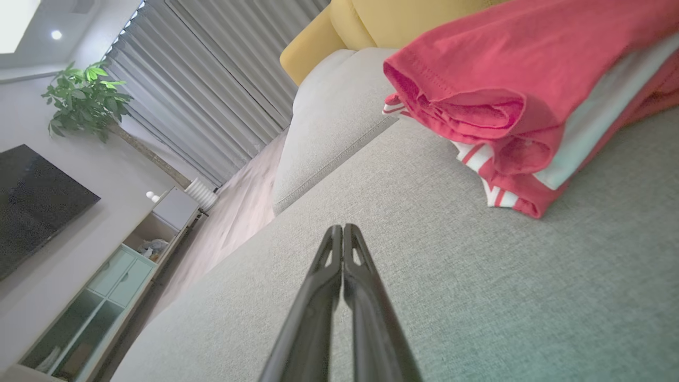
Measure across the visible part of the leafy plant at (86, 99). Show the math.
Real size ≈ 68.8 cm
Edge pixels: (82, 131), (91, 64)
Size in the image = √((91 − 82)² + (131 − 64)²) = 68 px
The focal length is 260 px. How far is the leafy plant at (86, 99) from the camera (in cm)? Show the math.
Distance from the camera = focal length × real size / size in the image = 260 × 68.8 / 68 = 263.1 cm
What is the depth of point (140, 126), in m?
3.383
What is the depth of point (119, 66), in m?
3.033
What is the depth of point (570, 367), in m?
0.102
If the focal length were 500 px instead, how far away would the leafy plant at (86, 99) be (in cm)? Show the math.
Distance from the camera = focal length × real size / size in the image = 500 × 68.8 / 68 = 505.9 cm
